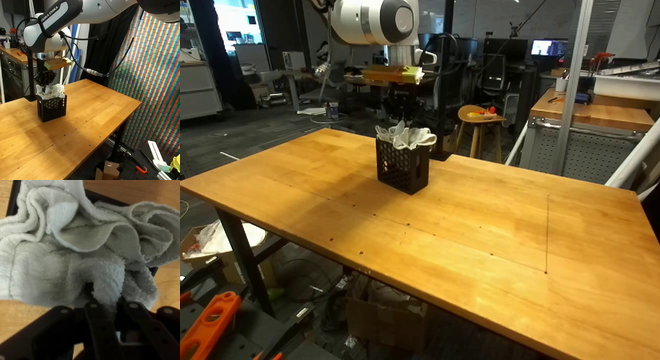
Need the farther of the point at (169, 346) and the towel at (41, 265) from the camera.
the towel at (41, 265)
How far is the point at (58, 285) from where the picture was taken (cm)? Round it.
15 cm
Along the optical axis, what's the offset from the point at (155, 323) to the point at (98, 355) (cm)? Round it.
-3 cm
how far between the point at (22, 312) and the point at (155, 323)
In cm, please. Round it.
27 cm
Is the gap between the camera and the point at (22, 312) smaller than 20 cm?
no
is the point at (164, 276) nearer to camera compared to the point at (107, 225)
no
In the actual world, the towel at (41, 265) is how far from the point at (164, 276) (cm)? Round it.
24 cm
